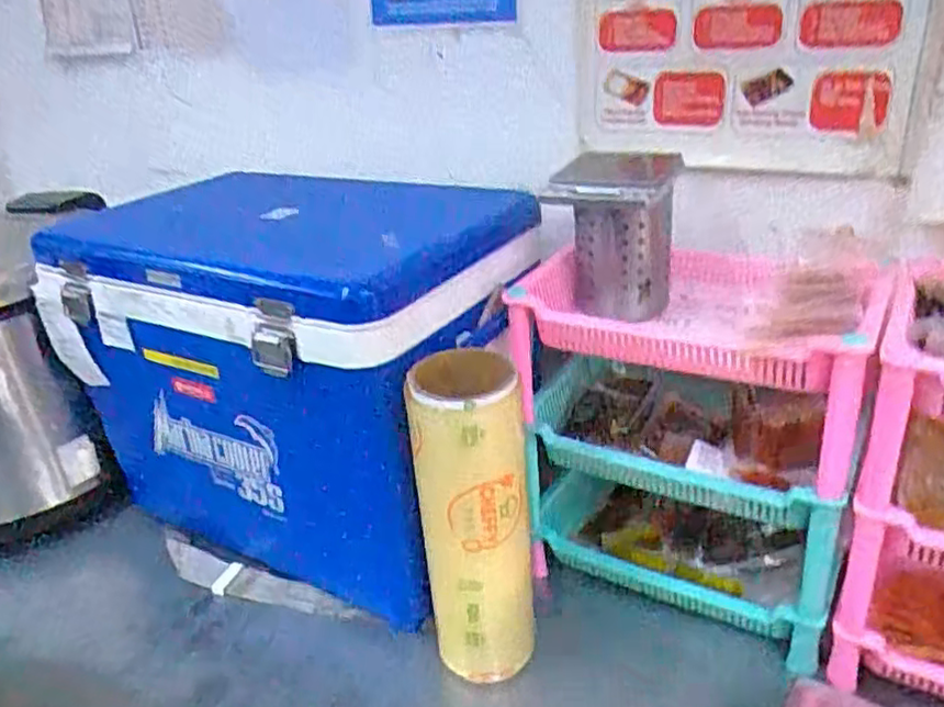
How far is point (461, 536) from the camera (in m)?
0.61
